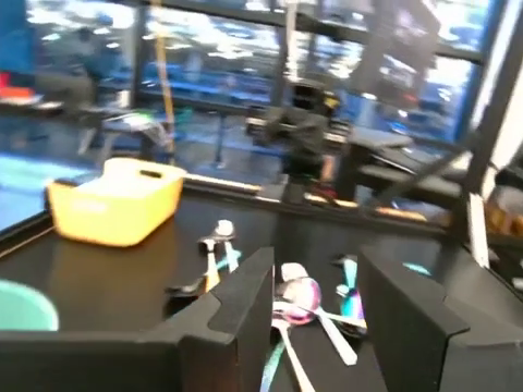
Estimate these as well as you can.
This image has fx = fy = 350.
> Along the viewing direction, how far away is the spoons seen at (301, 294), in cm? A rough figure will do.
41 centimetres
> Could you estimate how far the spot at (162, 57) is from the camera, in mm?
3475 millimetres
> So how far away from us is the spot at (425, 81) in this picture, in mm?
1343 millimetres
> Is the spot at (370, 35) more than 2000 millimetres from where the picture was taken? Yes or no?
no
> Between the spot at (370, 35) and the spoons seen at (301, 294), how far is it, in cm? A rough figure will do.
84 centimetres
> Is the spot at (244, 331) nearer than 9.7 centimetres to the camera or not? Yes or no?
yes
